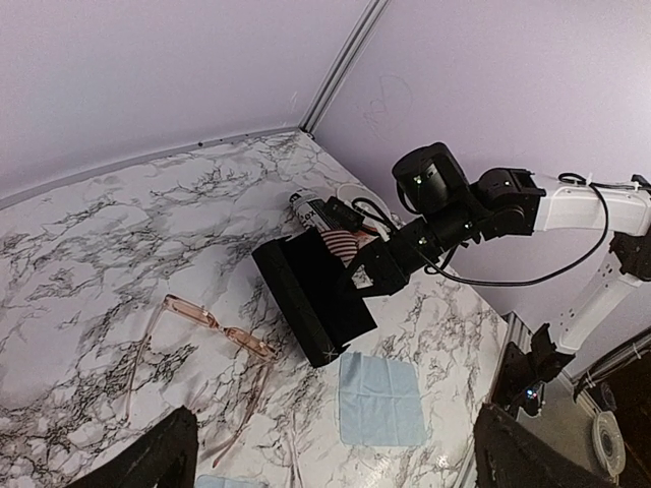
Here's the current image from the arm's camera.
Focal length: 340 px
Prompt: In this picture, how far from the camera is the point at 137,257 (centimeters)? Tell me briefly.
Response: I'd say 40.3 cm.

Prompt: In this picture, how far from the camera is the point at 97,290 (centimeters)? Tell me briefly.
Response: I'd say 34.6 cm.

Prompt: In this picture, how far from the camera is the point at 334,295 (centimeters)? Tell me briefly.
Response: I'd say 44.3 cm.

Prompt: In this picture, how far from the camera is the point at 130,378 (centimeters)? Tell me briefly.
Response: I'd say 30.7 cm.

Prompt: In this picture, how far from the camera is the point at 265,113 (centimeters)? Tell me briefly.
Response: I'd say 74.1 cm.

